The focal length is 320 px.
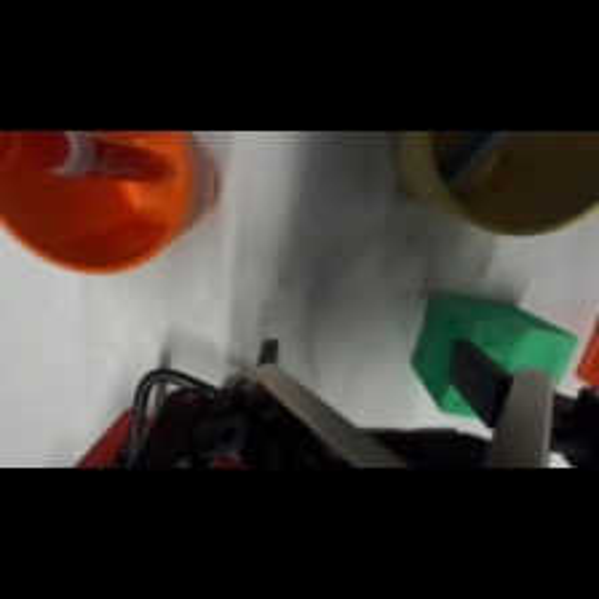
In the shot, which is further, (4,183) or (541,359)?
(541,359)

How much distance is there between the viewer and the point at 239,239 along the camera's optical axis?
0.656 ft

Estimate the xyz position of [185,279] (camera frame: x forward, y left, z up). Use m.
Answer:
(0.208, 0.074, 0.016)

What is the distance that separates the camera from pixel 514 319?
17.1cm

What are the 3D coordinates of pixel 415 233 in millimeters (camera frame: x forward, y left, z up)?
(196, -70, 42)

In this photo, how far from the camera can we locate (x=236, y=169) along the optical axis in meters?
0.189

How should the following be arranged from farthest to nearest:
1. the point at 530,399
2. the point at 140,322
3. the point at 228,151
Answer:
the point at 140,322 > the point at 228,151 > the point at 530,399

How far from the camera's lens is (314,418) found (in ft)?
0.272

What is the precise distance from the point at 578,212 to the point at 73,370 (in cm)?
29.4

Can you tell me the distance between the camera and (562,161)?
0.140 m

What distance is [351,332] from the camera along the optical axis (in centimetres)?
21.4

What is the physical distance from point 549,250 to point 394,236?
0.310 ft

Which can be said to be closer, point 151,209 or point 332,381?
point 151,209

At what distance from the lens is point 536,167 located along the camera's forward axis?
0.153 meters

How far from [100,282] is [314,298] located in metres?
0.139

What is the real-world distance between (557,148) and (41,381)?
1.099 ft

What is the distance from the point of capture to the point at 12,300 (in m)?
0.214

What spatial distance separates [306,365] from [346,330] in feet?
0.120

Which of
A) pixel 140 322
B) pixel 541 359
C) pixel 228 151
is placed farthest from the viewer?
pixel 140 322

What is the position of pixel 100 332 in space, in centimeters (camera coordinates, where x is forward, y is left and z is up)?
(21.9, 13.6, -2.0)

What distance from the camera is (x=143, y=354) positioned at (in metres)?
0.222

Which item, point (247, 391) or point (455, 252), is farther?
point (455, 252)

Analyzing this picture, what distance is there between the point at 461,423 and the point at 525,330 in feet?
0.331
